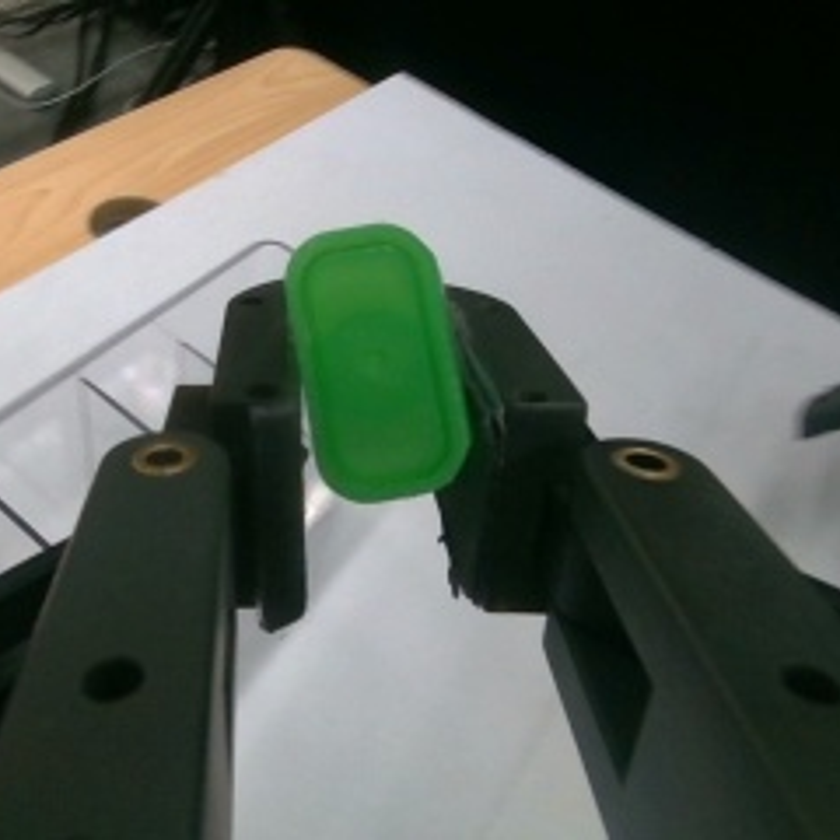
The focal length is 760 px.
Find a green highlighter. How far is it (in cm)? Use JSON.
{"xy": [365, 288], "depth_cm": 9.1}
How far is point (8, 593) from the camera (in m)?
0.07
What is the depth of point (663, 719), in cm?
6.1
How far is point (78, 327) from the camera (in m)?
0.35
